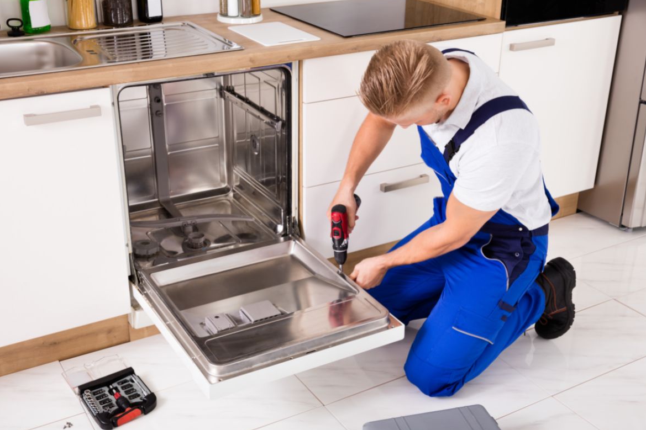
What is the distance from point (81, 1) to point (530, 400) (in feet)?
5.68

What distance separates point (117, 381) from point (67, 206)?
1.67ft

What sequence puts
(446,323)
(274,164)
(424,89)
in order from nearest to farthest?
(424,89) < (446,323) < (274,164)

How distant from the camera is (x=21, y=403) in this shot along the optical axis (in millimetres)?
1962

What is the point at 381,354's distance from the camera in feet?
7.22

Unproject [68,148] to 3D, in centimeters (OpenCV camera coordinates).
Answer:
(-63, -17, 181)

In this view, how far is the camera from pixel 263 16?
95.5 inches

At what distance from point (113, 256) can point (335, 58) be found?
0.84m

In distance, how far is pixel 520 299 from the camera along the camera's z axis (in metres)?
2.08

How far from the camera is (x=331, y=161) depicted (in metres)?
2.23

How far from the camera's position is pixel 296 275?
2.13 metres

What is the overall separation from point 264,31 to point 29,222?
87 centimetres

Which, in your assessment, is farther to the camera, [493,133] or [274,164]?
[274,164]

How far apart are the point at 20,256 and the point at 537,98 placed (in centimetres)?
178

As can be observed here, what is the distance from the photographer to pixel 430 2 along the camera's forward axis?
2.63 metres

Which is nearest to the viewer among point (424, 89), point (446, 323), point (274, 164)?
point (424, 89)

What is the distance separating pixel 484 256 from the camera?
6.45ft

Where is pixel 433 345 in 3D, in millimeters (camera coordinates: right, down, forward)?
(303, 358, 2010)

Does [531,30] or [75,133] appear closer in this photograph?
[75,133]

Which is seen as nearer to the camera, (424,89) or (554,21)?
(424,89)

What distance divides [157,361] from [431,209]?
104 centimetres

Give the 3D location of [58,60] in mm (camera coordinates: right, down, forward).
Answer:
(-766, -446, 2118)

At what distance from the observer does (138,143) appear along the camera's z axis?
2.46 metres
